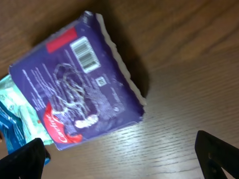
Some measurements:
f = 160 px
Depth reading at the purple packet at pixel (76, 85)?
17.2 centimeters.

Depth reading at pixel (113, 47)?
17.7 centimeters.

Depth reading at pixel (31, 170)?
8.6 centimeters.

